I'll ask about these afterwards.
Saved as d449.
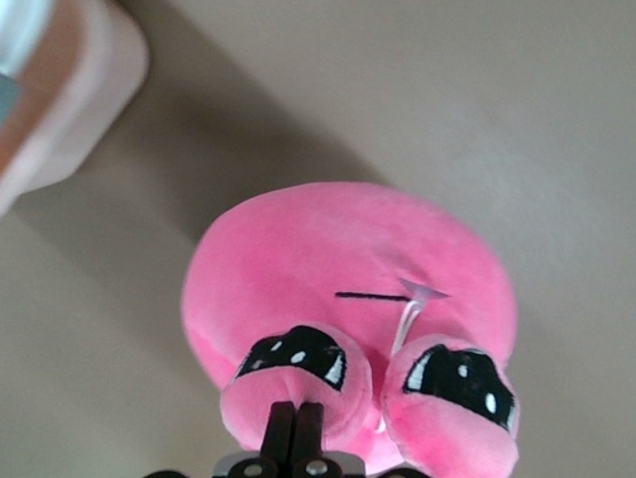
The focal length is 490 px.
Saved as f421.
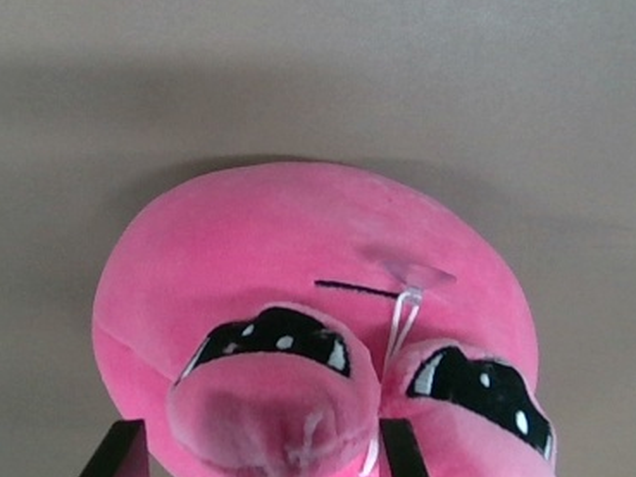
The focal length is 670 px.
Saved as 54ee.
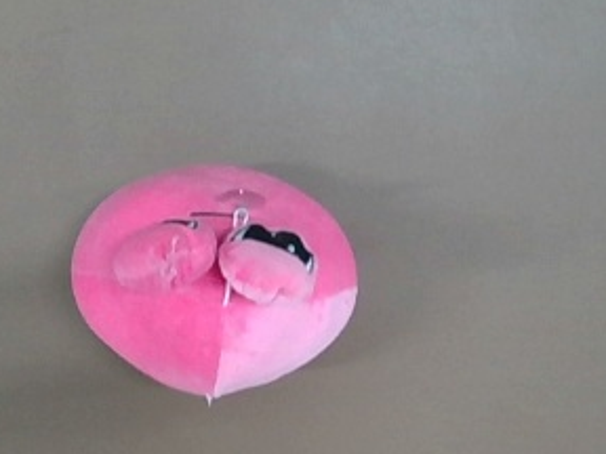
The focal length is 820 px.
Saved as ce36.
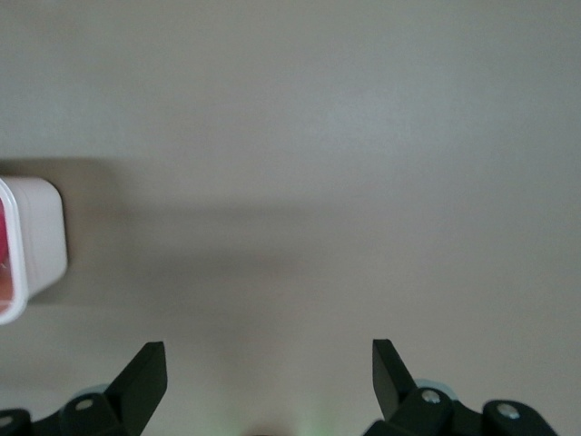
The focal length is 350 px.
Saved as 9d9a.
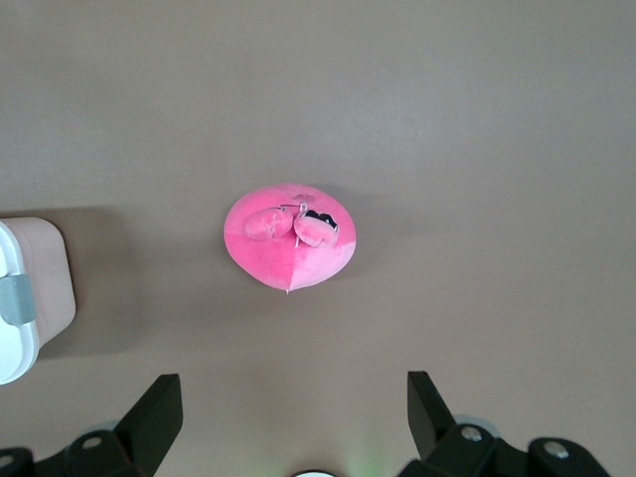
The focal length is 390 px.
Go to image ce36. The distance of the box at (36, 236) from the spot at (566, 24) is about 885 mm.
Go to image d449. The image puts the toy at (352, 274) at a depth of 209 mm.
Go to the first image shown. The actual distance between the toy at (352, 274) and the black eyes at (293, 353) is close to 52 mm.
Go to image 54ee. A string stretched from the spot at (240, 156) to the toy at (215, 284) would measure 166 mm.
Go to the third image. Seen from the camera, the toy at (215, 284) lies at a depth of 471 mm.
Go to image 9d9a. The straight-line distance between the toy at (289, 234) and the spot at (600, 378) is 627 mm.
